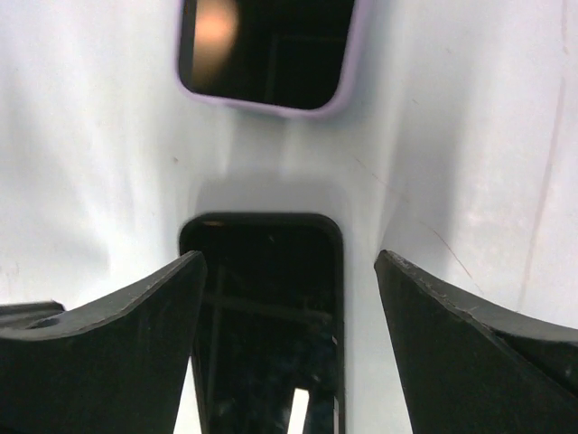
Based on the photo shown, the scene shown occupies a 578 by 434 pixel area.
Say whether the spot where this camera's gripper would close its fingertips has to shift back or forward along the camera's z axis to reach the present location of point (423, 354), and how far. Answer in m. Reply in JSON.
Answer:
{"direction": "back", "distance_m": 0.051}

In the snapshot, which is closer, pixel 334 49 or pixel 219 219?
pixel 334 49

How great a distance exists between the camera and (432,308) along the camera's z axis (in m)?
0.092

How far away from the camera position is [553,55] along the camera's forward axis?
0.124 m

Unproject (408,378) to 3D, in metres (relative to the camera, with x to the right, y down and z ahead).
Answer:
(0.038, 0.053, 0.111)

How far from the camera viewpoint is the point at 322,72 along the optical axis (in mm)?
135

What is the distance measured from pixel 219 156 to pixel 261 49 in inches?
2.01

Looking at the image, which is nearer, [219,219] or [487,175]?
[487,175]

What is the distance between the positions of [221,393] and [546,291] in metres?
0.157

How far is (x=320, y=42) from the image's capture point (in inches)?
5.25

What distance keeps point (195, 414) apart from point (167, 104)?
171 mm

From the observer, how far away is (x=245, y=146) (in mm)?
161

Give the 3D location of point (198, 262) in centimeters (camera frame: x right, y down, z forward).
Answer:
(-3.7, 2.0, 14.3)

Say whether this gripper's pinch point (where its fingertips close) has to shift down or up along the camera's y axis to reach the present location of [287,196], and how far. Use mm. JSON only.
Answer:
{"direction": "up", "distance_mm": 25}

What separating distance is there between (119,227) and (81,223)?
2.5 centimetres

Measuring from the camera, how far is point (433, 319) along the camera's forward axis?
9.0 centimetres

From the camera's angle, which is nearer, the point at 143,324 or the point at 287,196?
the point at 143,324

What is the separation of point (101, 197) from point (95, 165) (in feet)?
0.057

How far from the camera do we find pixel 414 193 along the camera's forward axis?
14.6 cm

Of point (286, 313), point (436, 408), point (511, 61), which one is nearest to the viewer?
point (436, 408)

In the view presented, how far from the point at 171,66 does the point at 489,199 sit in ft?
0.494

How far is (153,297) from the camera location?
0.097 metres

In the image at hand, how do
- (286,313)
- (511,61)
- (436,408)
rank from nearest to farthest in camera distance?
(436,408) < (511,61) < (286,313)

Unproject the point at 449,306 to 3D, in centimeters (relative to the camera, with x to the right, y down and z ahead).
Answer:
(4.0, 2.3, 8.6)

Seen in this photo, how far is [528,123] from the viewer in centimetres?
13.0

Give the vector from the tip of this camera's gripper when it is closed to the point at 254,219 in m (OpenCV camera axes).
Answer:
(-0.014, -0.014, 0.009)

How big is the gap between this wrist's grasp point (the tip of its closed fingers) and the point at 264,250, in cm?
1.3
